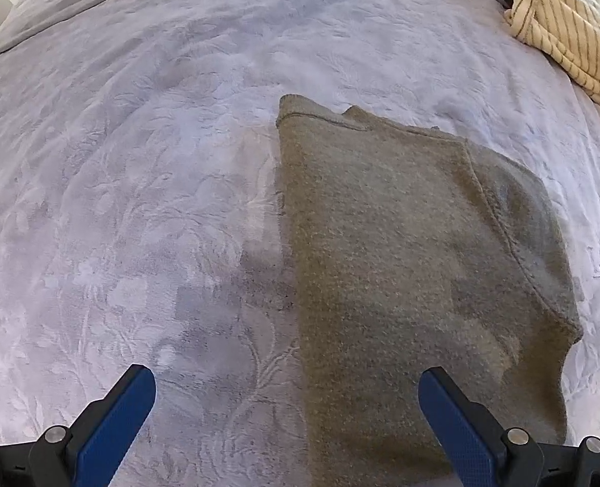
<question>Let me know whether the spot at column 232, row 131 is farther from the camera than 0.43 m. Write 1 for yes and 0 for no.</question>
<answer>0</answer>
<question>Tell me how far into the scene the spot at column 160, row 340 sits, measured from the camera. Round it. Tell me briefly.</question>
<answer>0.21 m, roughly.</answer>
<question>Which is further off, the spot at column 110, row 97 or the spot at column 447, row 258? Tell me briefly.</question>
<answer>Probably the spot at column 110, row 97.</answer>
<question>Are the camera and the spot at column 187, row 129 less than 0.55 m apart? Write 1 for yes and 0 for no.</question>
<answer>1</answer>
